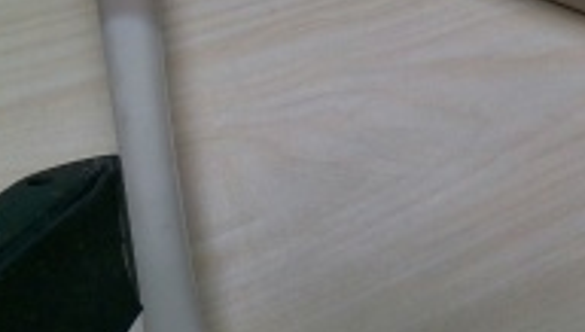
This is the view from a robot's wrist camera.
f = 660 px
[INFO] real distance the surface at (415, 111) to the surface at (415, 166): 0.7 inches
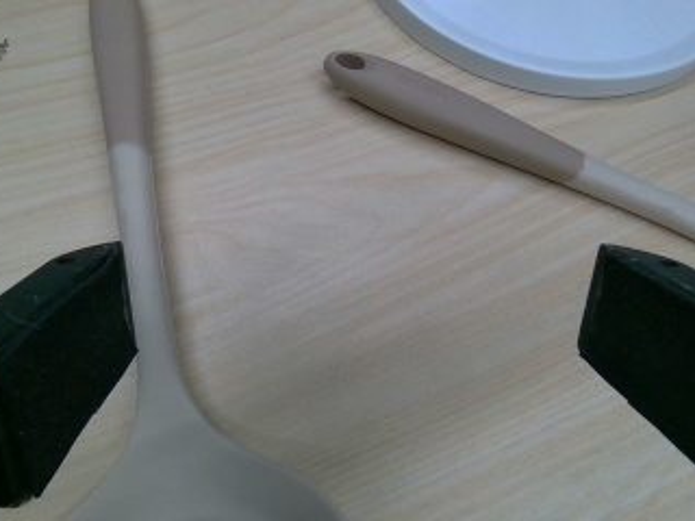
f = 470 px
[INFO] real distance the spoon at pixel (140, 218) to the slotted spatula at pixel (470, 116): 5.5 inches
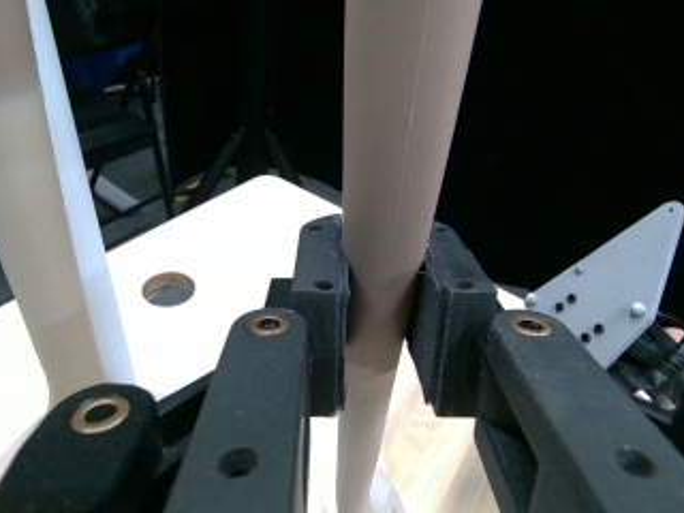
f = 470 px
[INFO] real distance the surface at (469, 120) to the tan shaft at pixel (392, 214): 46.8 inches
